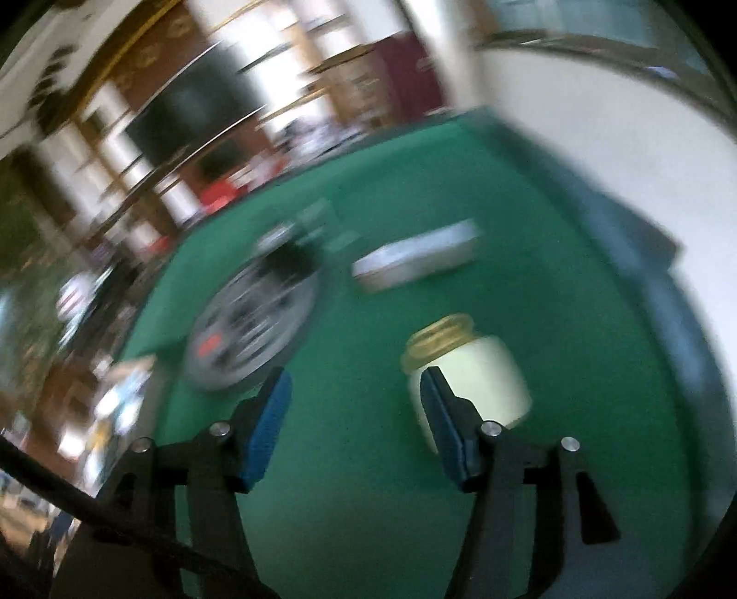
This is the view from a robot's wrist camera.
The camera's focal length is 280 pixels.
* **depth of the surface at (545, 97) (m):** 0.79
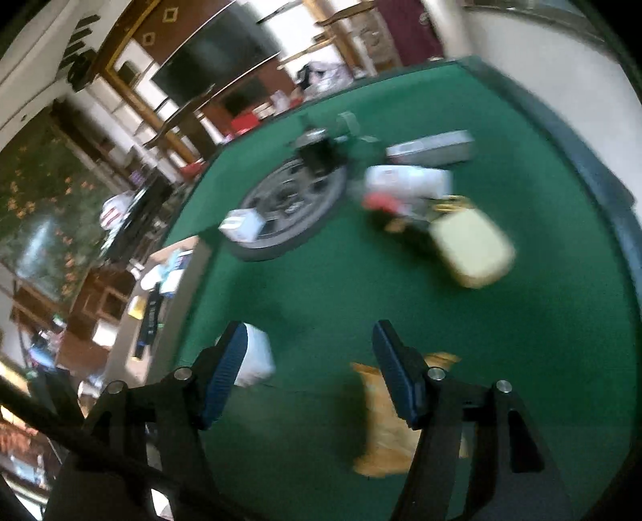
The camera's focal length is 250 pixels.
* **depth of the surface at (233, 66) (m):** 1.51
